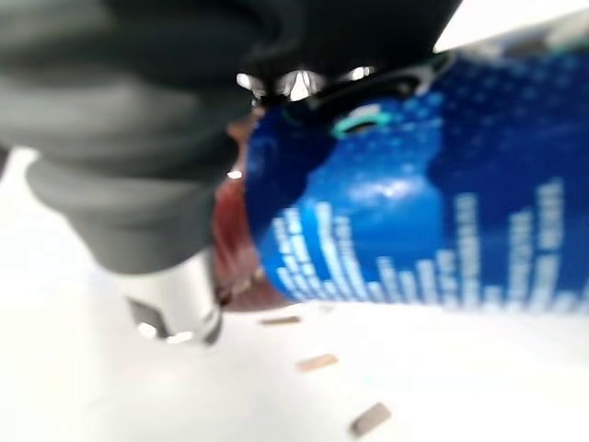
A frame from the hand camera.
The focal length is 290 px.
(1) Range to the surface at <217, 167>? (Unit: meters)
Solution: 0.056 m.
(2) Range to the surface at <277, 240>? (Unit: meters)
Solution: 0.076 m.
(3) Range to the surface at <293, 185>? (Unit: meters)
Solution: 0.071 m.
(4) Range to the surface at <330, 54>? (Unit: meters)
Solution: 0.066 m.
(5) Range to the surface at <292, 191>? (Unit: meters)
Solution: 0.071 m.
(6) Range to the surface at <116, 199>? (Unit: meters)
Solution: 0.052 m.
